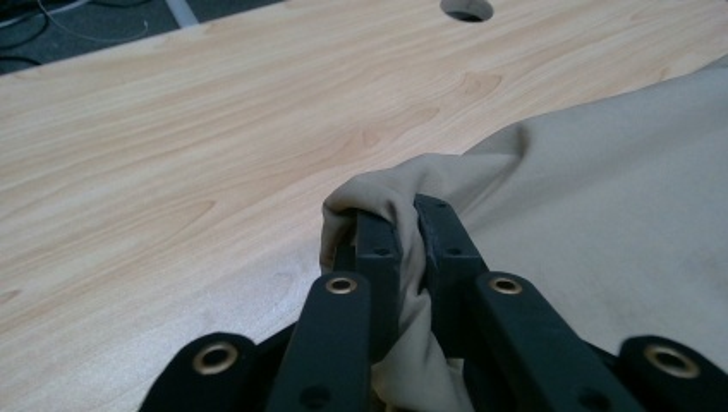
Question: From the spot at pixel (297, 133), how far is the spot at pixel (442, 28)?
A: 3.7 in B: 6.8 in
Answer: B

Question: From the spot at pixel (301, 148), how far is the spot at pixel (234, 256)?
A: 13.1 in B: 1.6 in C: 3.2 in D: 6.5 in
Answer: C

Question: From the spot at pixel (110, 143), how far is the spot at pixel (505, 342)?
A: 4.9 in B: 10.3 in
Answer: B

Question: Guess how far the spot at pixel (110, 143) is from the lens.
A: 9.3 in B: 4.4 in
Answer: A

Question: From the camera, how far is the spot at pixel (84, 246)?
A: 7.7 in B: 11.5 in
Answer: A

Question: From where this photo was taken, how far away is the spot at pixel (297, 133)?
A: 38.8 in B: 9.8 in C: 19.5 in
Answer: B

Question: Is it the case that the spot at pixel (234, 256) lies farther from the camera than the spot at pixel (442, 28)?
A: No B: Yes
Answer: A

